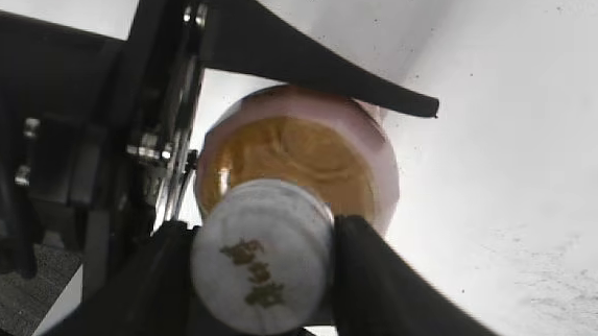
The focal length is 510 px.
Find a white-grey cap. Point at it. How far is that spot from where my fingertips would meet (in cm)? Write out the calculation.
Where the fingertips would meet: pixel (261, 257), depth ~ 12.1 cm
White-grey cap: pixel (262, 255), depth ~ 10.1 cm
Forward = object depth - fingertip depth = 10.1 - 12.1 = -2.0 cm
Right of the fingertips ~ 0.0 cm
Down from the fingertips ~ -0.5 cm
Total distance = sqrt(forward**2 + right**2 + down**2) = sqrt((-2.0)**2 + 0.0**2 + (-0.5)**2) = 2.1 cm
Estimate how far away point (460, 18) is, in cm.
28.6
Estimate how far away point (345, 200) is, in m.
0.135
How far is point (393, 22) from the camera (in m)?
0.293
